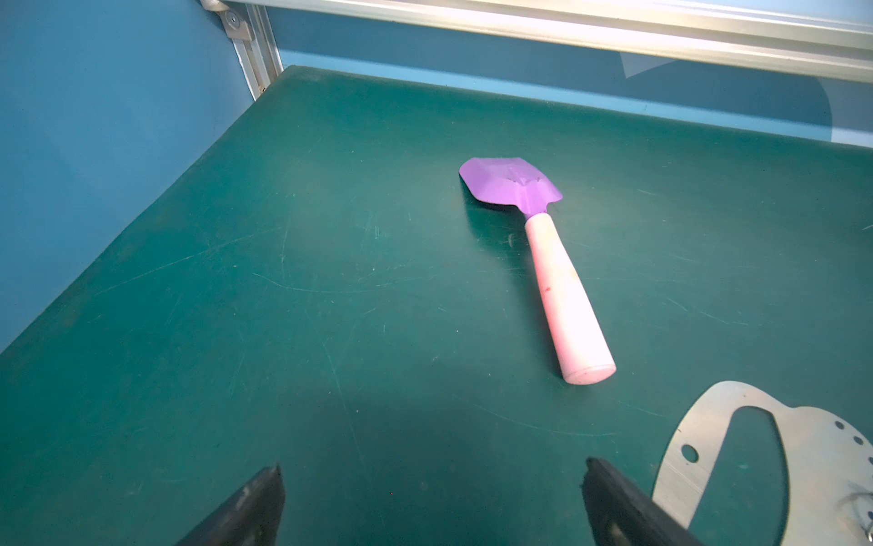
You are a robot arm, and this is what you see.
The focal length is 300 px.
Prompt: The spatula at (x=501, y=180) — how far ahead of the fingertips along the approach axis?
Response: approximately 181 mm

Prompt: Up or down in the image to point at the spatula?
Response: up

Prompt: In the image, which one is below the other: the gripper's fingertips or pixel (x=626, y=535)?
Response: pixel (x=626, y=535)

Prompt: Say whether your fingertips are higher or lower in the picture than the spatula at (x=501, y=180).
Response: lower

